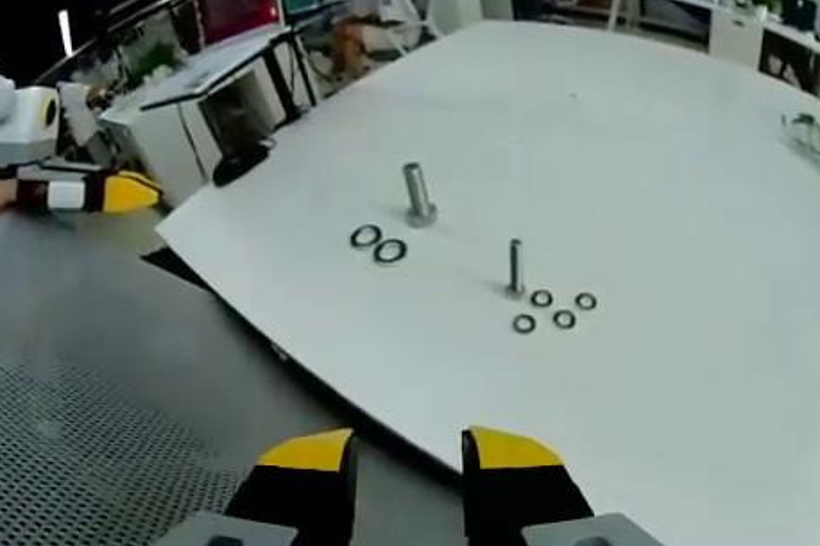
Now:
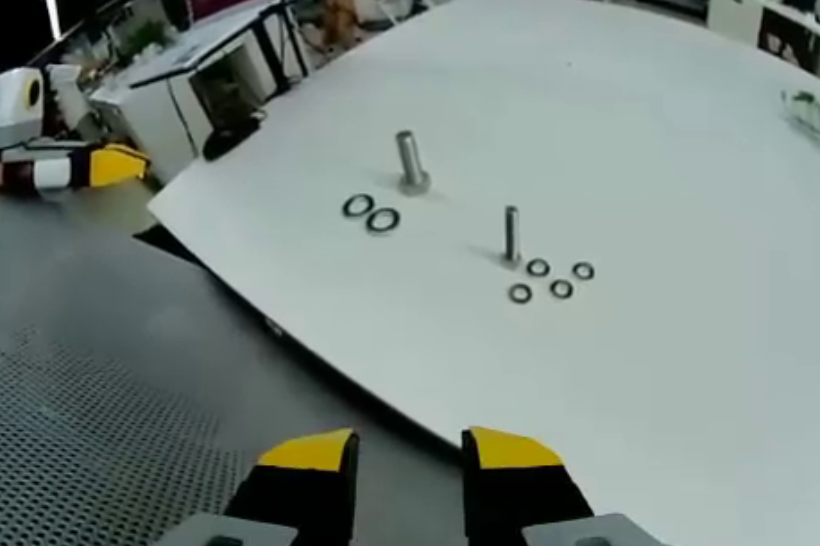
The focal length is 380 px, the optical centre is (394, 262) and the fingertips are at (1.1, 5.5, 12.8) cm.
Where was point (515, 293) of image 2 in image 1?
[519, 324]
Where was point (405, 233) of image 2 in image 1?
[412, 264]
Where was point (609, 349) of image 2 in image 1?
[611, 377]
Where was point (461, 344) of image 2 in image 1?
[464, 373]
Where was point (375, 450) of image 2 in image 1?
[378, 474]
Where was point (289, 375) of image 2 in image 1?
[292, 399]
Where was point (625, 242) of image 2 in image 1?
[629, 269]
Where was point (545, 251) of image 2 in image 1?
[548, 282]
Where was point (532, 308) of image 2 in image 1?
[535, 338]
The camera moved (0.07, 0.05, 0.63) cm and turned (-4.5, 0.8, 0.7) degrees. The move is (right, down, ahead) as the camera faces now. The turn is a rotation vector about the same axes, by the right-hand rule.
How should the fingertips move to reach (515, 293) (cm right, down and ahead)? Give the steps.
Match in image 1: (519, 324)
Lens distortion: small
With the camera's turn undone = (519, 324) rotated by (4.5, -0.8, -0.7) degrees = (513, 292)
Shift in x = 513 - 515 = -2 px, too small to triangulate
Depth by eye ~ 29.0 cm
Right of the camera ~ 9.7 cm
Down from the camera ~ 2.5 cm
From the fingertips = (right, down, depth) - fingertips = (9.7, 2.5, 29.0) - (1.1, 5.5, 12.8) = (8.6, -3.0, 16.2) cm
Between the fingers? no
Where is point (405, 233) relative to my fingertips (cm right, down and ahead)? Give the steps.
Match in image 1: (412, 264)
Lens distortion: small
With the camera's turn undone = (412, 264) rotated by (4.5, -0.8, -0.7) degrees = (407, 234)
Shift in x = 407 - 405 = 2 px, too small to triangulate
Depth by eye ~ 36.0 cm
Right of the camera = (x - centre x) * depth / focal length = (405 - 394) * 36.0 / 380 = 1.0 cm
Down from the camera = (y - centre y) * depth / focal length = (233 - 262) * 36.0 / 380 = -2.7 cm
From the fingertips = (right, down, depth) - fingertips = (1.0, -2.7, 36.0) - (1.1, 5.5, 12.8) = (-0.1, -8.2, 23.2) cm
Between the fingers? no
